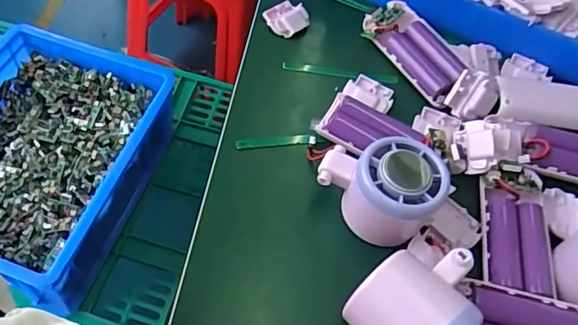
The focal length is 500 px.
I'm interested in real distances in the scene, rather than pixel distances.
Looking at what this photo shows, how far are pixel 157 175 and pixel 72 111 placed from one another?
0.513 ft

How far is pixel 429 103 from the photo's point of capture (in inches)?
16.40

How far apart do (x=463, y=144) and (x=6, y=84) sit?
2.003 feet

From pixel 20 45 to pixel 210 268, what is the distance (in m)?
0.510

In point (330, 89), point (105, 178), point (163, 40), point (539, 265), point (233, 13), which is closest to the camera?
point (539, 265)

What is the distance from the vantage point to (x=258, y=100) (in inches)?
15.91

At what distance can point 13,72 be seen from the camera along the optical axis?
688 mm

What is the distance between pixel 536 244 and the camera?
35.5 cm

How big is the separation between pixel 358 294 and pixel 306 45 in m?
0.242

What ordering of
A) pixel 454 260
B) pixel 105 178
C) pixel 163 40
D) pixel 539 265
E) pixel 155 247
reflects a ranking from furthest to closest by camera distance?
pixel 163 40 → pixel 155 247 → pixel 105 178 → pixel 539 265 → pixel 454 260

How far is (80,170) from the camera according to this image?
2.046 feet

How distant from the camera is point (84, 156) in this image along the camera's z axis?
64.5 cm

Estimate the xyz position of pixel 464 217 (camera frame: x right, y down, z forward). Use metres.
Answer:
(0.120, 0.038, 0.365)

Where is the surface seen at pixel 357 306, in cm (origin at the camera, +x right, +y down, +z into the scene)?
(3.7, 7.9, 28.5)

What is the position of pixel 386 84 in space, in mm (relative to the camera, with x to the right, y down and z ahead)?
(80, -66, 431)

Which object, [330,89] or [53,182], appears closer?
[330,89]

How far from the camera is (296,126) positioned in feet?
1.308

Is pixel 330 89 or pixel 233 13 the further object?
pixel 233 13

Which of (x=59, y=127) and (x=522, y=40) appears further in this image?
(x=59, y=127)

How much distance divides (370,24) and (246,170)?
170 mm

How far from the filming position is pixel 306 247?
399mm

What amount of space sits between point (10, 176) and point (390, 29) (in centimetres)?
50.7

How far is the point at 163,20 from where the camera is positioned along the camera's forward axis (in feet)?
4.671
